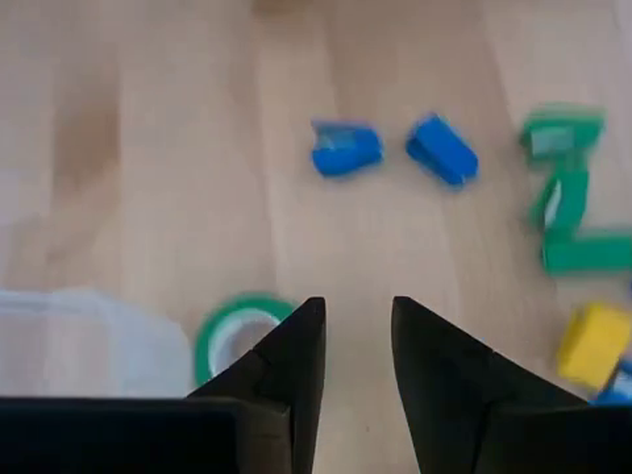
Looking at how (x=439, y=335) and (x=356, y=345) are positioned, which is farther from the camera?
(x=356, y=345)

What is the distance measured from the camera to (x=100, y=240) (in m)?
0.256

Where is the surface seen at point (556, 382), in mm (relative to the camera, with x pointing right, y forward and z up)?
(116, 202, -70)

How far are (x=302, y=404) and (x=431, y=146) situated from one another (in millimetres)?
177

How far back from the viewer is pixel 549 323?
0.208 m

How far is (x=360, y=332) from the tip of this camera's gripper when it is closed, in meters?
0.116

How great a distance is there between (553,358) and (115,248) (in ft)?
0.807

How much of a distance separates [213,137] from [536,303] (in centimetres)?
20.3

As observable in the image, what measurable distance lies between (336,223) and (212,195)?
0.248 feet

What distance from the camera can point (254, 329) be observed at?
21.3 cm

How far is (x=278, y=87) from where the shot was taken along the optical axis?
26.2cm

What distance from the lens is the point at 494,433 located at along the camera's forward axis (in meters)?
0.056

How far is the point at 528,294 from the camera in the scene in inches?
8.39

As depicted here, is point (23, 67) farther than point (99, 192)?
Yes

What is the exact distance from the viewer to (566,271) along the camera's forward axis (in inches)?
7.93

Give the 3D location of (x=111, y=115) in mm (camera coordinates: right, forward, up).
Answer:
(-133, 276, 79)

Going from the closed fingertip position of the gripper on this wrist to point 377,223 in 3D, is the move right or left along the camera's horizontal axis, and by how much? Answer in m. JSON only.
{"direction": "right", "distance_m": 0.023}

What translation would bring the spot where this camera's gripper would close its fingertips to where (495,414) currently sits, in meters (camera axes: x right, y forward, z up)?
(0.013, -0.054, -0.003)

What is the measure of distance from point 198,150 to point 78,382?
150 millimetres

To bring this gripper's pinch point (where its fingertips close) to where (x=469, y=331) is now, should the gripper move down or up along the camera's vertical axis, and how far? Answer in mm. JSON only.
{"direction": "down", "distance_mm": 27}

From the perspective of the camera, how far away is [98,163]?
0.269m

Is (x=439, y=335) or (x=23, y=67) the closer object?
(x=439, y=335)

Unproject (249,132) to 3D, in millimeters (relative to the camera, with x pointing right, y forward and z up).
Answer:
(-40, 258, 63)

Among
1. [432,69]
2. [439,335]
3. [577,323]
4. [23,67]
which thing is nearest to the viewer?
[439,335]

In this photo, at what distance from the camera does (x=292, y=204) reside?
24.3cm

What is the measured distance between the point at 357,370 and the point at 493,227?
103mm

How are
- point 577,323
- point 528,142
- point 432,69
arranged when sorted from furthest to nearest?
1. point 432,69
2. point 528,142
3. point 577,323
